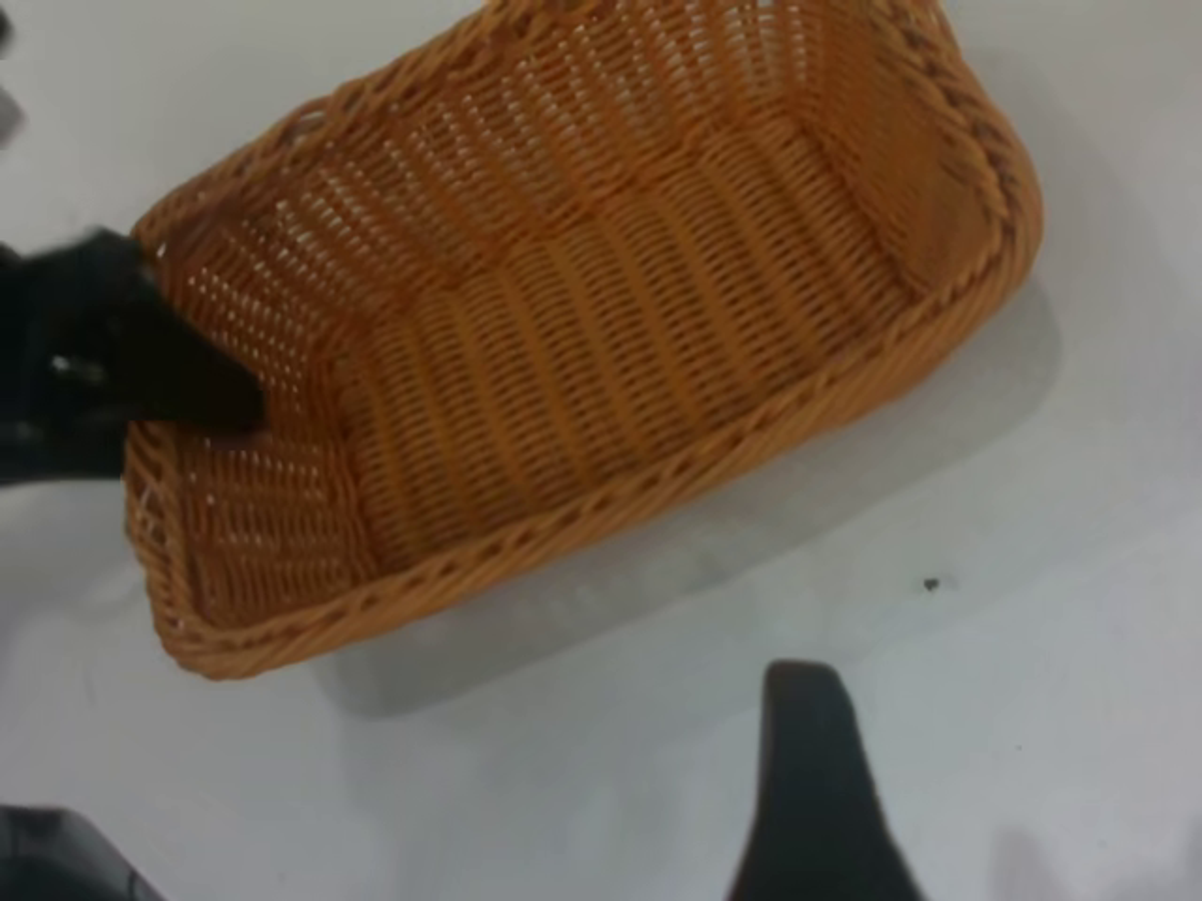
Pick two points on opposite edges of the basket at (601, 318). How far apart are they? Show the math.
Physical span ≈ 27.2 cm
Edges: (126, 453), (975, 78)
Span in pixels = √((975 - 126)² + (453 - 78)²) = 928 px
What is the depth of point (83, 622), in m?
0.48
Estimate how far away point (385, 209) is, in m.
0.42
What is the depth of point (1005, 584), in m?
0.36
